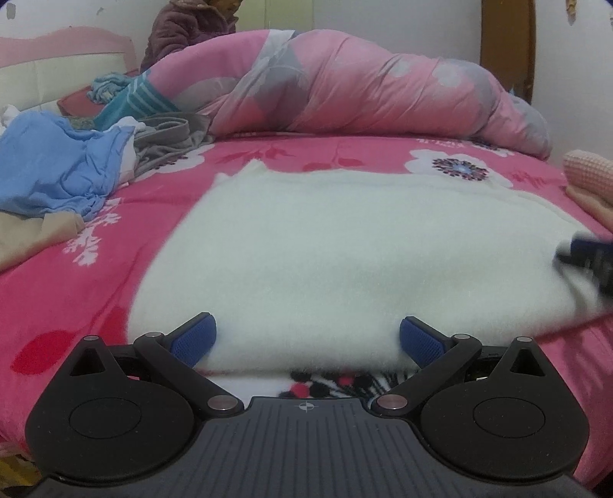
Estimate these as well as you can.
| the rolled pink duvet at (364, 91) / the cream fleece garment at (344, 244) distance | 522 millimetres |
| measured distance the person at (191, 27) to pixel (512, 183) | 1044 millimetres |
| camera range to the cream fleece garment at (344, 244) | 183 millimetres |
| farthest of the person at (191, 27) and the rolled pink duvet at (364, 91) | the person |
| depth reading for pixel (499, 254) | 171 millimetres |
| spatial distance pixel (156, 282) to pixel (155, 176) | 341 millimetres |
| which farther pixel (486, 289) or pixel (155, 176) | pixel (155, 176) |
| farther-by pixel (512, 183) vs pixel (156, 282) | 303 millimetres |
